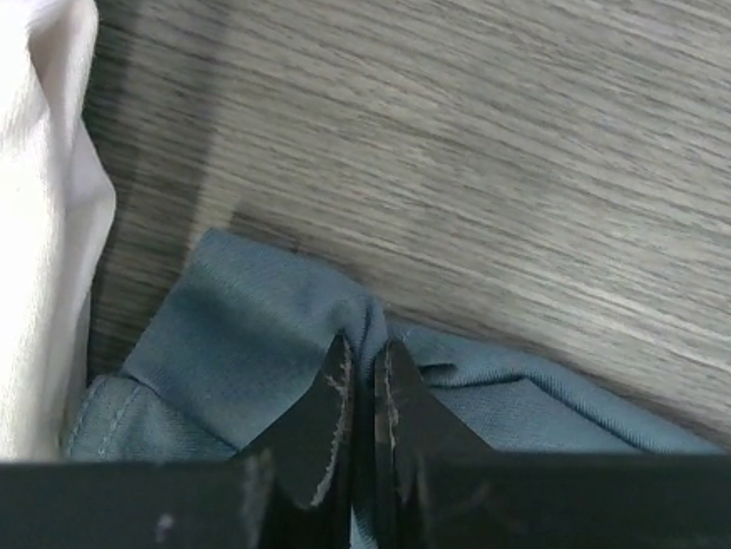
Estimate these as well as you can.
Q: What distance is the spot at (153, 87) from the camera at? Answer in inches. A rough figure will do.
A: 6
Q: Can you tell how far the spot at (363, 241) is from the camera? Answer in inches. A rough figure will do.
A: 6
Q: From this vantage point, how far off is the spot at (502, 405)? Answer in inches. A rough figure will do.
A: 6
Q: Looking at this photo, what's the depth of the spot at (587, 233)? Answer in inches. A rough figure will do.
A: 6
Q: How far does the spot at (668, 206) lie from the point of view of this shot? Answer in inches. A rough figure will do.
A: 6
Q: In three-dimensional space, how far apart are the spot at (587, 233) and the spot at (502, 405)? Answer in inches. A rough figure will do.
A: 2
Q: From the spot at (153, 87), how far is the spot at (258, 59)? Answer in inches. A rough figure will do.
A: 1
